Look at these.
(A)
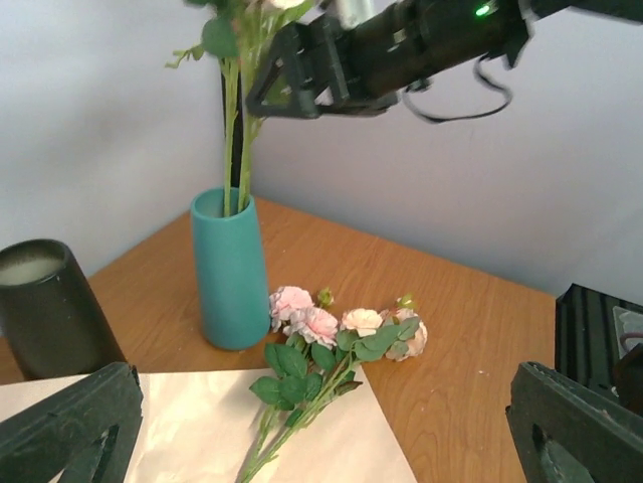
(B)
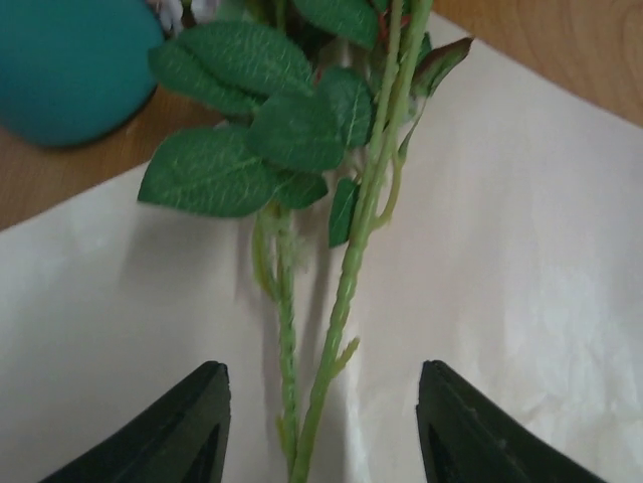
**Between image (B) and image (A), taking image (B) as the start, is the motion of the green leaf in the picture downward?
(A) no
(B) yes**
(B) yes

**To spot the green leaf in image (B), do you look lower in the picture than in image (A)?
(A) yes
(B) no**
(B) no

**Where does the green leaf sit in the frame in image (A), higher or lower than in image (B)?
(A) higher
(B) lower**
(B) lower

